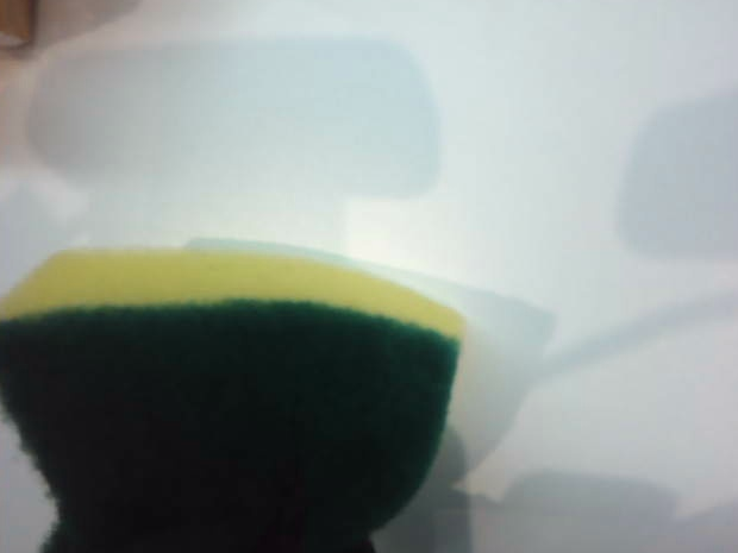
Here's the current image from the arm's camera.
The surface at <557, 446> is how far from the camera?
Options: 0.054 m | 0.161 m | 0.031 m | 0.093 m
0.093 m
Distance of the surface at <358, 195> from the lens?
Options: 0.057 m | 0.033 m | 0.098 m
0.098 m
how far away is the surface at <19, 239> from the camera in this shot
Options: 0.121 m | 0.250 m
0.121 m
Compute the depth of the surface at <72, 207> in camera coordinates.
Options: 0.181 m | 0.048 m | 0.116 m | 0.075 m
0.116 m
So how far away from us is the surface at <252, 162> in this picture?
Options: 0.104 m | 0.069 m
0.104 m
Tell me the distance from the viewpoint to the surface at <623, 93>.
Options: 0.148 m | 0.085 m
0.085 m
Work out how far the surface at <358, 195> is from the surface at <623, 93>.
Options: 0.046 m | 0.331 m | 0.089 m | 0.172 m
0.046 m
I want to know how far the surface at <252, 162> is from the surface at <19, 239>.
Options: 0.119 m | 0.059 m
0.059 m
